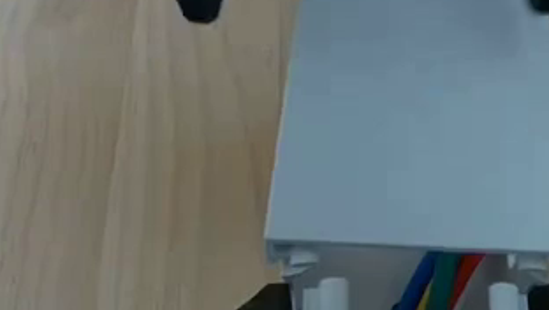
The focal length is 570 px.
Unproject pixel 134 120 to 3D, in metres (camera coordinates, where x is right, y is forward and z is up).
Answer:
(-0.033, 0.145, 0.008)

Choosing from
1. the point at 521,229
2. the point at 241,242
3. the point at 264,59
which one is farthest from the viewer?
the point at 264,59

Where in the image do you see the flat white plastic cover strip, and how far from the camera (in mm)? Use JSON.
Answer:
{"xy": [423, 83], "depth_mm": 94}

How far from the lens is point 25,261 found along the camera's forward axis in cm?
13.1

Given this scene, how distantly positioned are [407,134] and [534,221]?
23 millimetres

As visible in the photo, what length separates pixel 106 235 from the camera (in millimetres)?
132

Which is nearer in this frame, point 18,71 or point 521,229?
point 521,229

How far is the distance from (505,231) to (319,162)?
0.097 feet

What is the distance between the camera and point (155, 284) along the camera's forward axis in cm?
12.5

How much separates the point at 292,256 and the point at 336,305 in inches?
0.41

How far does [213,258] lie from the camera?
127 millimetres

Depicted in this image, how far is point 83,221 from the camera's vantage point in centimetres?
13.4

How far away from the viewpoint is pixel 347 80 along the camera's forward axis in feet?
0.316

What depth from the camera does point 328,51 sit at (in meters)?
0.101

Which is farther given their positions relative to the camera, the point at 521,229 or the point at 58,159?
the point at 58,159

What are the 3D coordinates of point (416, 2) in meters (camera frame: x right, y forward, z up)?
(0.026, 0.106, 0.028)

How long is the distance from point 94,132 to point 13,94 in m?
0.024

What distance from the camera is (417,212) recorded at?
0.080 metres
